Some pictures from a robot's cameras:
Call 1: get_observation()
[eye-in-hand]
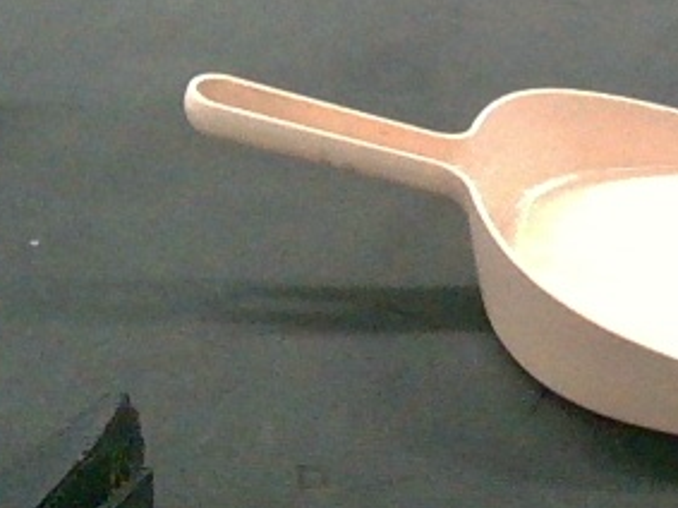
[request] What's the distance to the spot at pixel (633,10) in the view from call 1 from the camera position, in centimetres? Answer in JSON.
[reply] {"answer_cm": 78.3}
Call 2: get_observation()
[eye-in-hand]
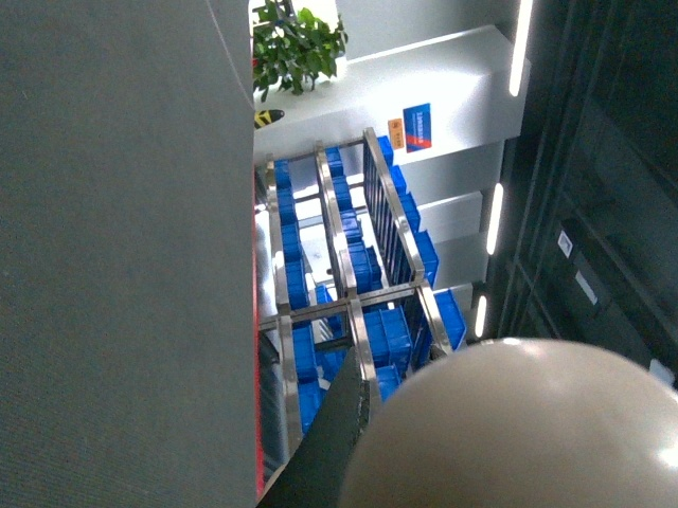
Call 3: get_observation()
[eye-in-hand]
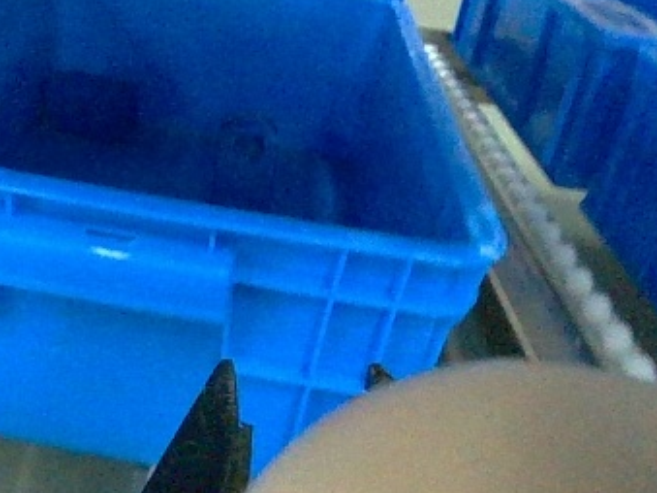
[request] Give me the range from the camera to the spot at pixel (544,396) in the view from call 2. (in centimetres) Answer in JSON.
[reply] {"answer_cm": 6.9}
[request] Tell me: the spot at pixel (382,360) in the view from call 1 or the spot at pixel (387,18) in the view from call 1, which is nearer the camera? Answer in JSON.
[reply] {"answer": "spot at pixel (382,360) in the view from call 1"}
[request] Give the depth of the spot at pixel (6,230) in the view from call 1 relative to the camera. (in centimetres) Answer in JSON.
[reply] {"answer_cm": 52.6}
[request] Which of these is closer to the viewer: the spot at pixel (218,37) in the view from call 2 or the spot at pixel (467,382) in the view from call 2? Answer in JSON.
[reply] {"answer": "spot at pixel (467,382) in the view from call 2"}
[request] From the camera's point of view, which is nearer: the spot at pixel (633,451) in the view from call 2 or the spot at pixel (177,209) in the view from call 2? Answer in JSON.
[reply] {"answer": "spot at pixel (633,451) in the view from call 2"}
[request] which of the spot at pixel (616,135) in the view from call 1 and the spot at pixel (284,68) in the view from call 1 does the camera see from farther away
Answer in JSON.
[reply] {"answer": "spot at pixel (284,68) in the view from call 1"}
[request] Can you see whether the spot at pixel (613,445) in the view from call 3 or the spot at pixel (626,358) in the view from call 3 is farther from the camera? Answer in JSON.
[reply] {"answer": "spot at pixel (626,358) in the view from call 3"}
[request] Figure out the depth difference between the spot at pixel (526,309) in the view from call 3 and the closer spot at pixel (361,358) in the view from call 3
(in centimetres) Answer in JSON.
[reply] {"answer_cm": 22.4}
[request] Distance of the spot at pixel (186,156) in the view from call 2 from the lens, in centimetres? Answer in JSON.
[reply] {"answer_cm": 63.8}
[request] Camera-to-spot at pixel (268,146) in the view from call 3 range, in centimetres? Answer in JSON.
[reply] {"answer_cm": 72.1}
